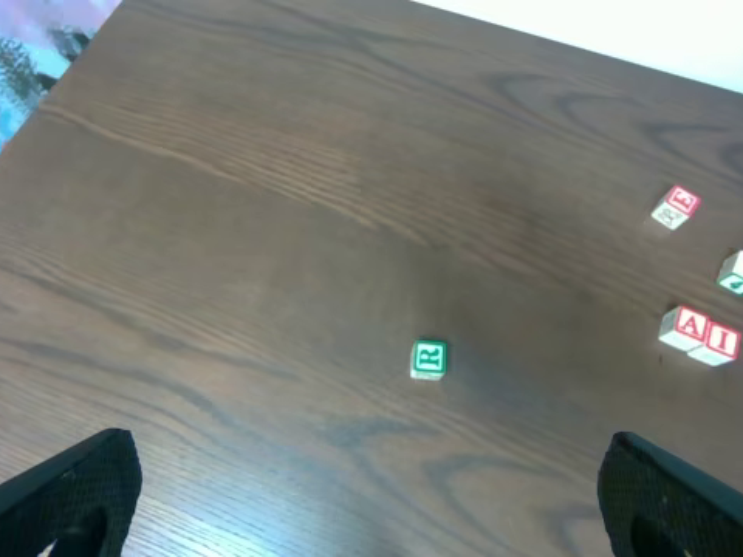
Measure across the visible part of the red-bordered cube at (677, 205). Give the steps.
True size ≈ 4.1 cm
Endpoints: (665, 224), (687, 191)
Size in pixels = √((687 − 665)² + (224 − 191)²) = 40 px
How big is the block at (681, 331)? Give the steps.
True size ≈ 3.9 cm
Endpoints: (676, 346), (691, 309)
Size in pixels = √((691 − 676)² + (346 − 309)²) = 40 px
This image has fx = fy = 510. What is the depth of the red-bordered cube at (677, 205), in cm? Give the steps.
Distance = focal length × true size ÷ size in pixels = 510 × 4.1 ÷ 40 = 52.3 cm
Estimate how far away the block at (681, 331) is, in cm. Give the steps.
Distance = focal length × true size ÷ size in pixels = 510 × 3.9 ÷ 40 = 49.7 cm
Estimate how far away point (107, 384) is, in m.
0.488
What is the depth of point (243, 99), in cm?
62.0
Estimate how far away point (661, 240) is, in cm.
55.0
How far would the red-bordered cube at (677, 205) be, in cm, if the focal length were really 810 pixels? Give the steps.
Distance = focal length × true size ÷ size in pixels = 810 × 4.1 ÷ 40 = 83.0 cm
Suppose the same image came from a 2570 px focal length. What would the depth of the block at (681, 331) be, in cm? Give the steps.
Distance = focal length × true size ÷ size in pixels = 2570 × 3.9 ÷ 40 = 250.6 cm
